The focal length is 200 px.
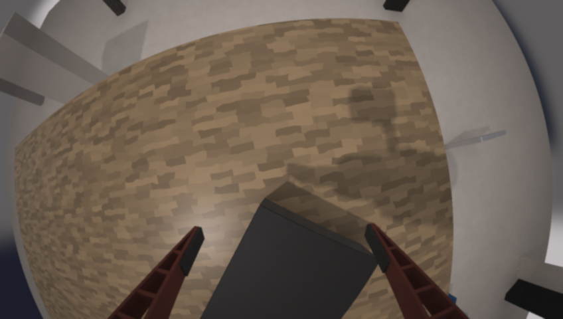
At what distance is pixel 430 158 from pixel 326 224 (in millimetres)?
183

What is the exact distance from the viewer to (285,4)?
116.9 centimetres

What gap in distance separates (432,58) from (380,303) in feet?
5.660

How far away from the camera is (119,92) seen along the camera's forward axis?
248mm

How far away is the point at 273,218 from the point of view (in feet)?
0.571

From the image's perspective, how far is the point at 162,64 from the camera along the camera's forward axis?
0.828 ft

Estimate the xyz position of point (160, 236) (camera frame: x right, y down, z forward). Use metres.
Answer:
(-0.166, 0.105, 0.230)

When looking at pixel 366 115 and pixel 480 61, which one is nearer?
pixel 366 115

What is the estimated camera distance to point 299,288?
16.8 centimetres

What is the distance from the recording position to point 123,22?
117.3 centimetres

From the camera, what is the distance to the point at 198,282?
224 mm

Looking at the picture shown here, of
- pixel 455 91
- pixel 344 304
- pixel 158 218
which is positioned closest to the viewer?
pixel 344 304

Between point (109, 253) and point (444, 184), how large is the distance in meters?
0.547

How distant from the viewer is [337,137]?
243 millimetres

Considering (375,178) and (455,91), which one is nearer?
(375,178)

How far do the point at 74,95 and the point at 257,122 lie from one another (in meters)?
1.258

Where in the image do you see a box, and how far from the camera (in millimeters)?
[290, 270], 170 millimeters

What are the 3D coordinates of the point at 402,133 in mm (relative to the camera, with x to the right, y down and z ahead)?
(167, -35, 245)
